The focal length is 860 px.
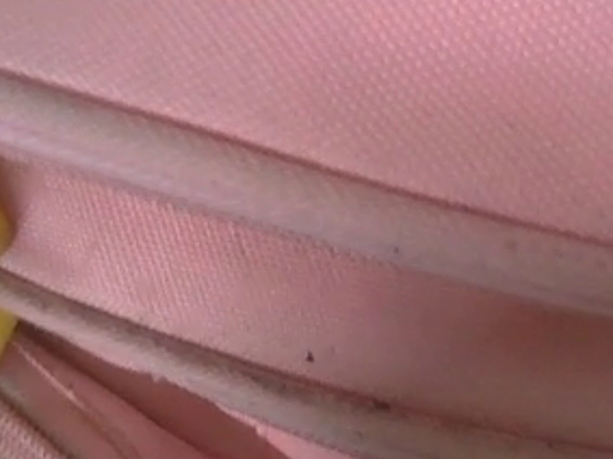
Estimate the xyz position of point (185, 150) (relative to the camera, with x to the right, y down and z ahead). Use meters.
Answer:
(-0.011, -0.007, 0.085)

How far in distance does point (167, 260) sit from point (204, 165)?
18mm

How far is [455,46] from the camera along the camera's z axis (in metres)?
0.07

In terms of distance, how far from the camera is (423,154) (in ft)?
0.25

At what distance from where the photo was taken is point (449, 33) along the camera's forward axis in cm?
7.4

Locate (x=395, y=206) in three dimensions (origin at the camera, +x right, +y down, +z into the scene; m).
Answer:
(0.008, -0.002, 0.077)

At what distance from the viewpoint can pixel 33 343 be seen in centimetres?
13.0

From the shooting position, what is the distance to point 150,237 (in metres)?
0.10

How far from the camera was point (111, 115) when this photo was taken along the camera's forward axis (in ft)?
0.29

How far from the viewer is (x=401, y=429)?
0.09m

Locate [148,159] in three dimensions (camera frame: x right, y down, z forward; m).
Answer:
(-0.015, -0.007, 0.086)

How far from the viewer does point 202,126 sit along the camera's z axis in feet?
0.28

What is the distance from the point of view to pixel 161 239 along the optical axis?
9.8 cm
